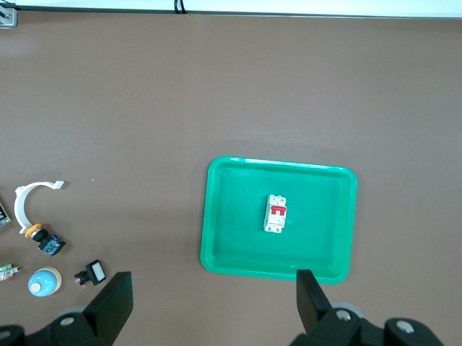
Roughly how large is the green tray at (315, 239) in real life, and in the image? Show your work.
Real size ~ 33.1 cm
Edges: (204, 213), (352, 227)
Size in pixels = sqrt((352 - 204)**2 + (227 - 213)**2) = 149 px
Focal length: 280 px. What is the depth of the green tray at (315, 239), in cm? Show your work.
Depth = focal length * real size / size in pixels = 280 * 33.1 / 149 = 62.2 cm
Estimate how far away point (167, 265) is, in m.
0.656
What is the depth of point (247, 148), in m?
0.649
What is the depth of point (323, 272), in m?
0.635
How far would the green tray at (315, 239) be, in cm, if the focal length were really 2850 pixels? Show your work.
Depth = focal length * real size / size in pixels = 2850 * 33.1 / 149 = 633.1 cm
